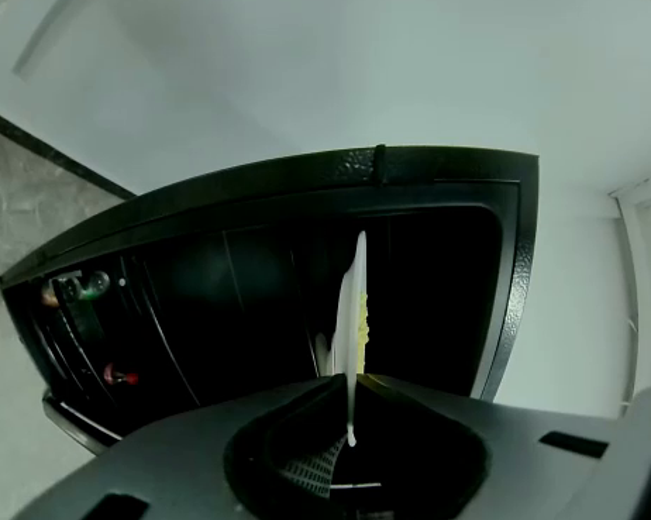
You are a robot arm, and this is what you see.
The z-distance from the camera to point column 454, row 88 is 396 millimeters.
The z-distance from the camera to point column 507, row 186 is 103 millimeters.
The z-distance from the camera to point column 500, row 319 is 128 millimeters.
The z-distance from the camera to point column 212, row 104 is 421 millimeters.
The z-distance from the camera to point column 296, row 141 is 477 millimeters.
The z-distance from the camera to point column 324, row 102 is 438 millimeters.
